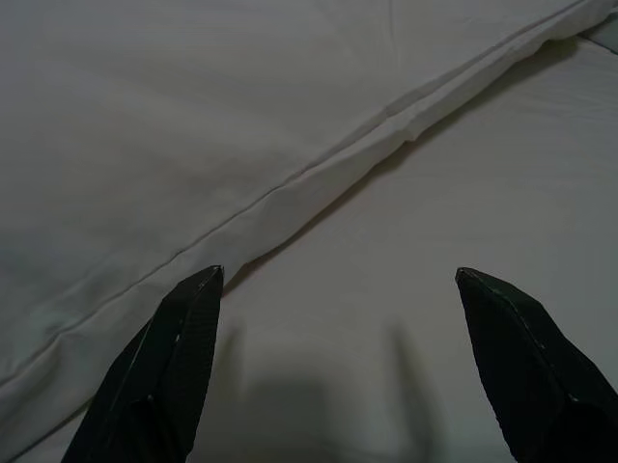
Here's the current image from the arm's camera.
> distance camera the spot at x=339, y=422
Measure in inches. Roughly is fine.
Around 7 inches.
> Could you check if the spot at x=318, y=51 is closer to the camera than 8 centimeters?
No.
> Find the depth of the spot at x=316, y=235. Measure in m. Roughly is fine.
Around 0.23 meters.
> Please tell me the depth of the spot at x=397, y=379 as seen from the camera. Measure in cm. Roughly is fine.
Around 19 centimeters.
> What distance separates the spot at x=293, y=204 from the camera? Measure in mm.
Around 191 millimeters.
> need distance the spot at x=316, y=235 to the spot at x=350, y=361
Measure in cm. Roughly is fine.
Around 7 centimeters.
